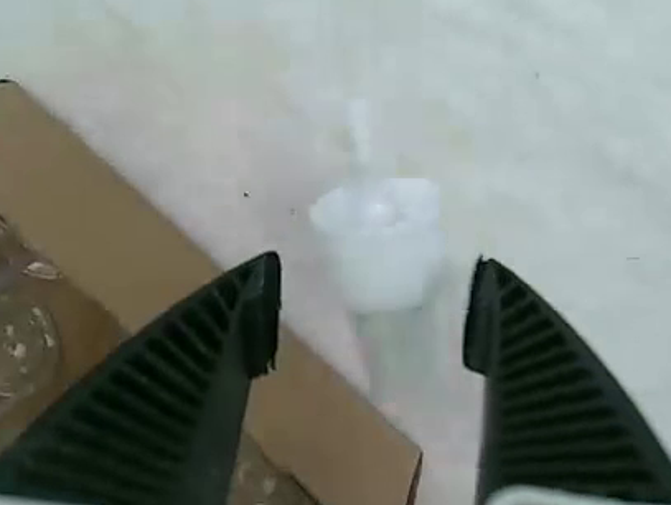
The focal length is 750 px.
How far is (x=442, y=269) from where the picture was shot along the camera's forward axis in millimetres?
202

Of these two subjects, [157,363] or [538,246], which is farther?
[538,246]

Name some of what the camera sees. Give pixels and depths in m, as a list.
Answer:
- brown cardboard box [71, 180]: 0.201 m

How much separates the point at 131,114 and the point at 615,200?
13.4 centimetres

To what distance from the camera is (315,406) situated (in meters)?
0.194

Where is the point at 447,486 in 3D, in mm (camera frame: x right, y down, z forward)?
(32, 67, 223)

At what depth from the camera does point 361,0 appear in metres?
0.186

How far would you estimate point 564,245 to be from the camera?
191 mm

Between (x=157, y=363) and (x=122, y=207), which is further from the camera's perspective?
(x=122, y=207)

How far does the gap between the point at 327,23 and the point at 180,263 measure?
0.076 meters

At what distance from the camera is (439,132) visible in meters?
0.190

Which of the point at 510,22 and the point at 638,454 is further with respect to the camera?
the point at 510,22

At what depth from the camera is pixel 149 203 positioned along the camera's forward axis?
0.219 metres

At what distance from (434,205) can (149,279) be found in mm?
76

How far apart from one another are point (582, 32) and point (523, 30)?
0.044 feet

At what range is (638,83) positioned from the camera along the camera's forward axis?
0.577 ft

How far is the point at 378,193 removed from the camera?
200 mm

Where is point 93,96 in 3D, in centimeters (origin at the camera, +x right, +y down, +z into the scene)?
(-7.1, -4.6, 21.5)
